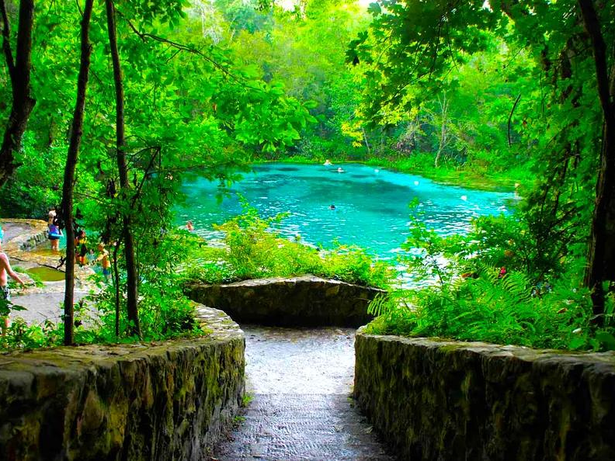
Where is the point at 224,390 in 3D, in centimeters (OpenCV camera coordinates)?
(-81, 156, 442)

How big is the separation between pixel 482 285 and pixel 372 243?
56.1 ft

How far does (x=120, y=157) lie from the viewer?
3.57 metres

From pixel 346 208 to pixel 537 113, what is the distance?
76.4 ft

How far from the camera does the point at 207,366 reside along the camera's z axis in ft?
12.2

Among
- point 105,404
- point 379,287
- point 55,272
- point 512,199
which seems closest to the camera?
point 105,404

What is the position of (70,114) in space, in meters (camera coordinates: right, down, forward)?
(-2.14, -1.05, 4.11)

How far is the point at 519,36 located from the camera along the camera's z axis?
3.64 m

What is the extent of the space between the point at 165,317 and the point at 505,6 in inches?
172

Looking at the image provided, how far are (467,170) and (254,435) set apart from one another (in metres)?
39.8

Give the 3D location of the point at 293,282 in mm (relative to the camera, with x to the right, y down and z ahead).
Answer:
(-281, 1085, 9401)

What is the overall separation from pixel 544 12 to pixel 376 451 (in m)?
3.78

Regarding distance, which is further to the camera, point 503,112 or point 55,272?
point 55,272

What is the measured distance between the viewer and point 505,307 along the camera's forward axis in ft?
10.5

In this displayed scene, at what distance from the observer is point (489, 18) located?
4.08m

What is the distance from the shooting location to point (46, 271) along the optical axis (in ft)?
40.1

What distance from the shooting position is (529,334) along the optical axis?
2.76 m

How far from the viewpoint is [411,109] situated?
4.67 metres

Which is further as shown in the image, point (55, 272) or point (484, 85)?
point (484, 85)

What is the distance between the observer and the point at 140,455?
86.0 inches

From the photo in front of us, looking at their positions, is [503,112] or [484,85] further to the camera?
[484,85]

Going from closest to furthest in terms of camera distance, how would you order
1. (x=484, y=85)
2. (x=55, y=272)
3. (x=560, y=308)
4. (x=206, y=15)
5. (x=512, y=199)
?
(x=560, y=308)
(x=55, y=272)
(x=512, y=199)
(x=484, y=85)
(x=206, y=15)

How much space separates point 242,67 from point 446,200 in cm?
2724
